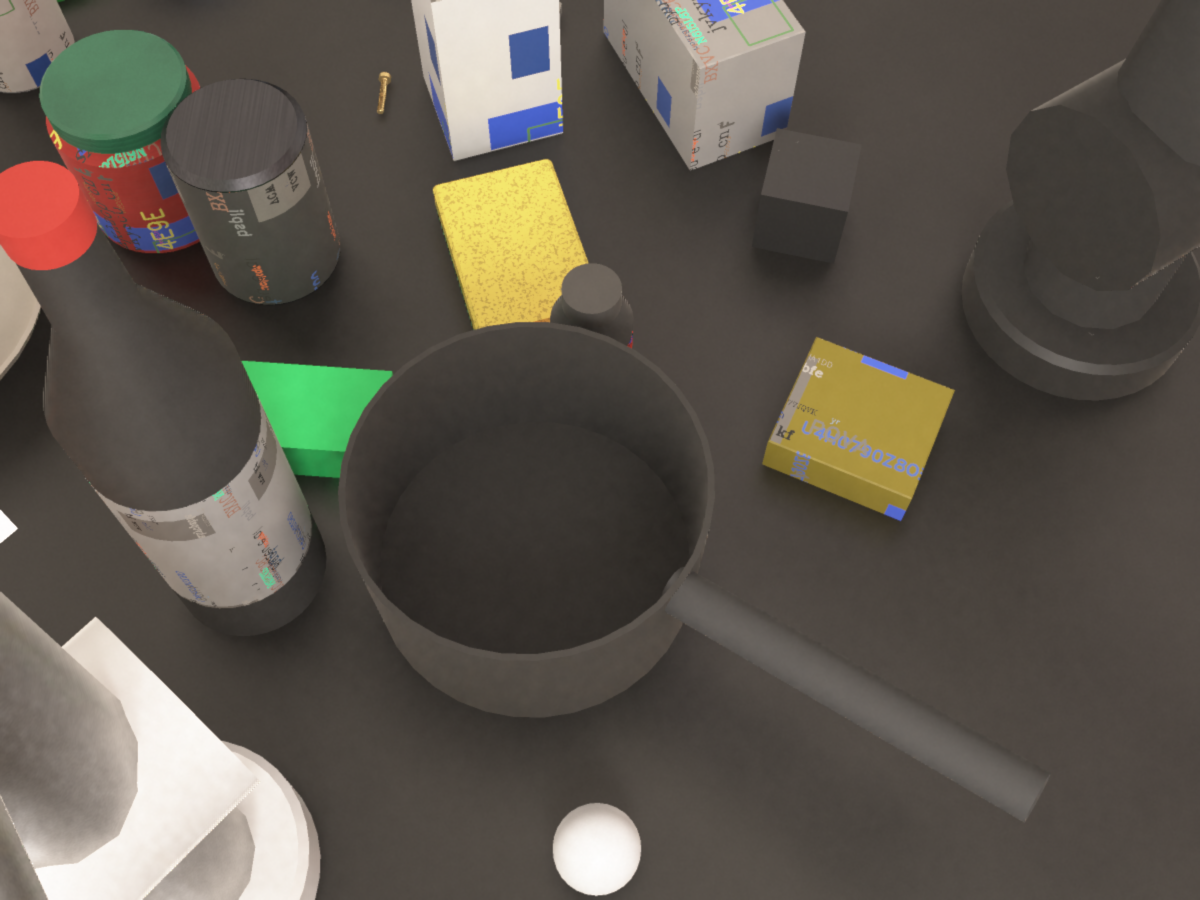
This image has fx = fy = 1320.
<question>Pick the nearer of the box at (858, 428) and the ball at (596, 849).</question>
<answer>Going with the ball.</answer>
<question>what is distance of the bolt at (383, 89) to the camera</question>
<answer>It's roughly 819 mm from the lens.</answer>
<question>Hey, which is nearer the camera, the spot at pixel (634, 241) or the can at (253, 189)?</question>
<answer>The can at (253, 189) is closest.</answer>
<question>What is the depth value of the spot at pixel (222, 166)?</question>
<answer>Looks like 659 mm.</answer>
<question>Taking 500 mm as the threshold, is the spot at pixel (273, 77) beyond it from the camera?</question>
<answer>yes</answer>
